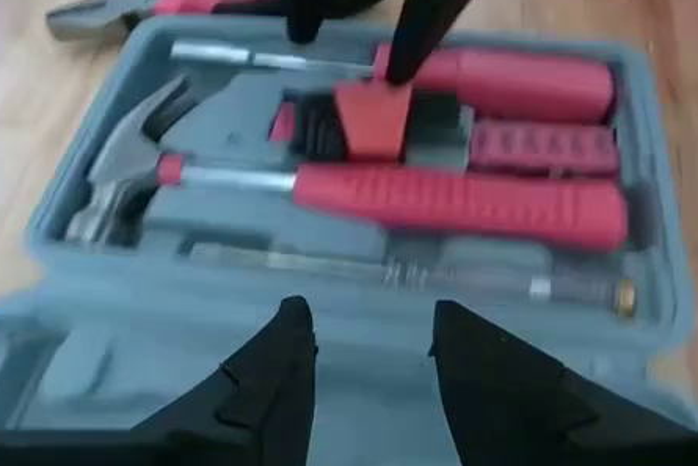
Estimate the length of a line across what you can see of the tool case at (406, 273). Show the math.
True span ≈ 20.3 cm
Edge pixels: (29, 249), (691, 292)
Apparent span = √((691 - 29)² + (292 - 249)²) = 663 px
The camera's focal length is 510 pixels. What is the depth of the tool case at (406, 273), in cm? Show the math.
Depth = focal length · true span / apparent span = 510 · 20.3 / 663 = 15.6 cm
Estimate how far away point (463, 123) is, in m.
0.19
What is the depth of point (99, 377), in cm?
16.1
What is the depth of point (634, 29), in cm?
23.6
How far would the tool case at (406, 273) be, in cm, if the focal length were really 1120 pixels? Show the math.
Depth = focal length · true span / apparent span = 1120 · 20.3 / 663 = 34.3 cm
